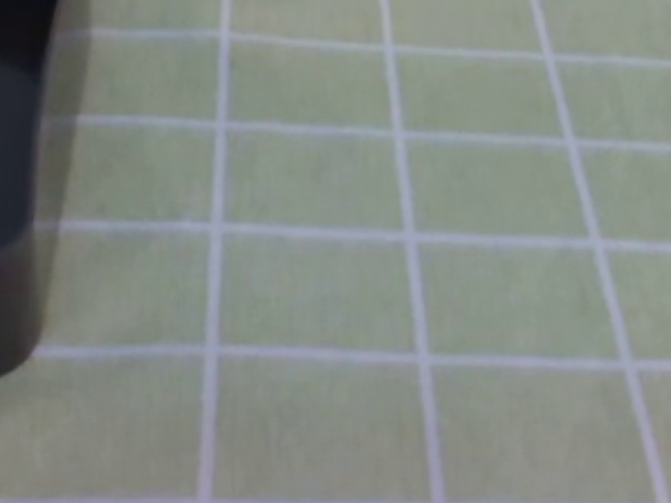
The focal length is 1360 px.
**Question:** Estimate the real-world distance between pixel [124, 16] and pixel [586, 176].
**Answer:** Straight line: 14.8 cm.

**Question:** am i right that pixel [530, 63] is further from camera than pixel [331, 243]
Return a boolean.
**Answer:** True

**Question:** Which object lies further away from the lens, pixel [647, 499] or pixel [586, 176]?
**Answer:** pixel [586, 176]

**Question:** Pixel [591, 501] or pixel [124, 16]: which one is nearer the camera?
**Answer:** Closer: pixel [591, 501]

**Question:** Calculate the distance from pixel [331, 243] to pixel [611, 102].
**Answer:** The distance is about 11.3 cm.

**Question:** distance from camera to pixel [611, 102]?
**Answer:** Roughly 41.5 cm.

